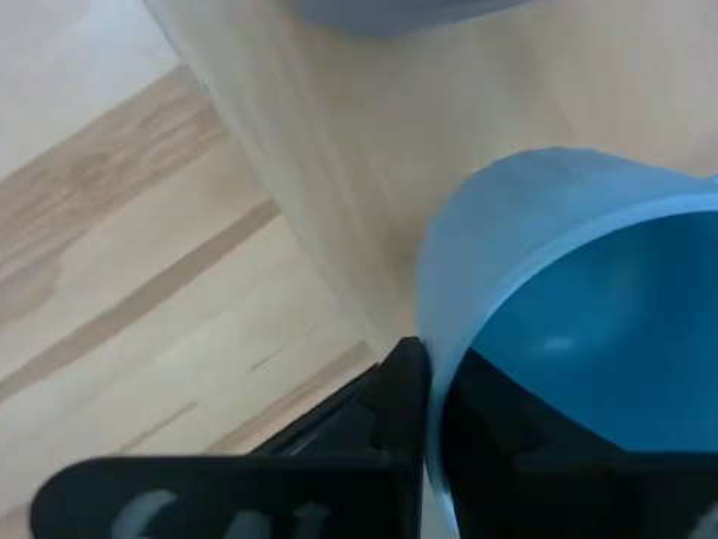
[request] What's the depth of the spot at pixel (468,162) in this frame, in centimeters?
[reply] About 18.4 centimeters
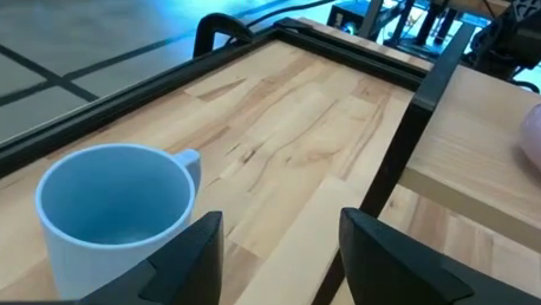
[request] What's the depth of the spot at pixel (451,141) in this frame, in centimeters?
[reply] About 22.4 centimeters
